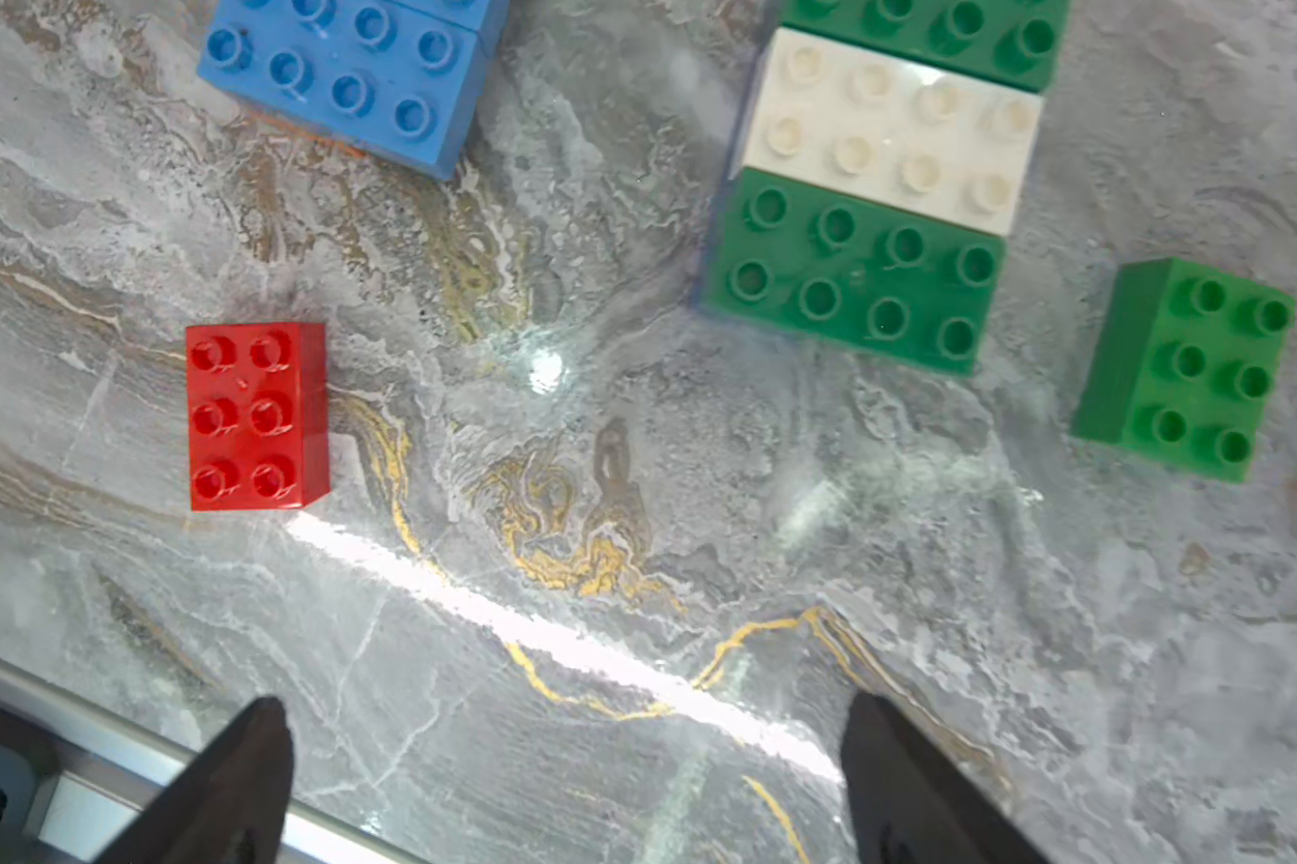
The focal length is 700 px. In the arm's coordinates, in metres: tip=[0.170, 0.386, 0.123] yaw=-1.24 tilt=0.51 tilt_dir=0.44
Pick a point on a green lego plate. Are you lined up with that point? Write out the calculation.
Green lego plate: pixel (860, 272)
Where the gripper would land: (587, 544)
Gap right in the picture ≈ 0.065 m
Gap up in the picture ≈ 0.069 m
Picture right, in the arm's axes = (cos(yaw), sin(yaw)) = (cos(-1.24), sin(-1.24)) = (0.325, -0.946)
Picture up, in the arm's axes = (-sin(yaw), cos(yaw)) = (0.946, 0.325)
Move = gap right * picture right + gap up * picture up = 0.065 * (0.325, -0.946) + 0.069 * (0.946, 0.325) = (0.086, -0.039) m
Goal = tip + move = (0.170, 0.386) + (0.086, -0.039) = (0.256, 0.347) m
Distance to move = sqrt(0.086^2 + (-0.039)^2) = 0.094 m
Lined up (within 0.02 m)? 0.094 >= 0.02, so no
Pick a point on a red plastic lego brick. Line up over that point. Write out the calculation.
Red plastic lego brick: pixel (259, 463)
Where the gripper would land: (587, 544)
Gap right in the picture ≈ -0.087 m
Gap up in the picture ≈ 0.024 m
Picture right, in the arm's axes = (cos(yaw), sin(yaw)) = (cos(-1.24), sin(-1.24)) = (0.325, -0.946)
Picture up, in the arm's axes = (-sin(yaw), cos(yaw)) = (0.946, 0.325)
Move = gap right * picture right + gap up * picture up = -0.087 * (0.325, -0.946) + 0.024 * (0.946, 0.325) = (-0.006, 0.090) m
Goal = tip + move = (0.170, 0.386) + (-0.006, 0.090) = (0.164, 0.476) m
Distance to move = sqrt((-0.006)^2 + 0.090^2) = 0.090 m
Lined up before the move (within 0.02 m)? 0.090 >= 0.02, so no
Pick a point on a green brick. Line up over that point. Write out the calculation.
Green brick: pixel (1191, 342)
Where the gripper would land: (587, 544)
Gap right in the picture ≈ 0.152 m
Gap up in the picture ≈ 0.056 m
Picture right, in the arm's axes = (cos(yaw), sin(yaw)) = (cos(-1.24), sin(-1.24)) = (0.325, -0.946)
Picture up, in the arm's axes = (-sin(yaw), cos(yaw)) = (0.946, 0.325)
Move = gap right * picture right + gap up * picture up = 0.152 * (0.325, -0.946) + 0.056 * (0.946, 0.325) = (0.102, -0.126) m
Goal = tip + move = (0.170, 0.386) + (0.102, -0.126) = (0.272, 0.260) m
Distance to move = sqrt(0.102^2 + (-0.126)^2) = 0.162 m
Lined up before the move (within 0.02 m)? 0.162 >= 0.02, so no
